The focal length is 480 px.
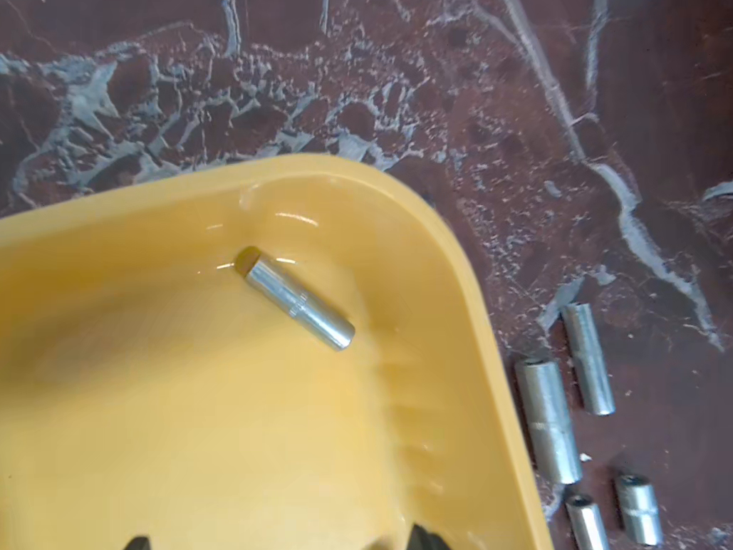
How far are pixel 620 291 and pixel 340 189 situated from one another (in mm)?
180

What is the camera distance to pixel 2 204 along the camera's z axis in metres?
0.149

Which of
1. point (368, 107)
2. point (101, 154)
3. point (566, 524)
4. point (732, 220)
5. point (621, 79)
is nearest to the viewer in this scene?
point (101, 154)

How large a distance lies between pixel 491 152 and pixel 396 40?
0.064 metres

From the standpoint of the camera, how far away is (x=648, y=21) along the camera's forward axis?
28.5 centimetres

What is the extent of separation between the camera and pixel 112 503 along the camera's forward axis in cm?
15.1

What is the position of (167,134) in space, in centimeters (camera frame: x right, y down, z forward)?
(-7.7, -5.1, 17.5)

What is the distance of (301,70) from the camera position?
0.657ft

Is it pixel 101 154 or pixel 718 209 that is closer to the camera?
pixel 101 154

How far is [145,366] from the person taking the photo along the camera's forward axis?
0.524ft

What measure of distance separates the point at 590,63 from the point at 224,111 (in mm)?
188

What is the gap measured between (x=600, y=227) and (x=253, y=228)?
0.177 metres

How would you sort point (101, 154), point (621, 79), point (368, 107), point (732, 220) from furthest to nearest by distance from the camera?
point (732, 220) > point (621, 79) > point (368, 107) > point (101, 154)

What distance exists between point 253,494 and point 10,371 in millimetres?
94

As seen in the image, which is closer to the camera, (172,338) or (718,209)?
(172,338)

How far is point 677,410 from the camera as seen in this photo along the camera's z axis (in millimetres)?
267

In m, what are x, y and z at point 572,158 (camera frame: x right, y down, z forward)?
(0.096, -0.053, 0.255)

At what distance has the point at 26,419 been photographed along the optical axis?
142 mm

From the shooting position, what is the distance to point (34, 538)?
140mm

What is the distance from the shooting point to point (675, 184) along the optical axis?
0.281 meters

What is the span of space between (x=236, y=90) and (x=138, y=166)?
4.9 cm

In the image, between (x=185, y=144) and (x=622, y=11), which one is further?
(x=622, y=11)

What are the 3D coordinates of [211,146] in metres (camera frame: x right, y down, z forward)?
(-0.061, -0.047, 0.182)
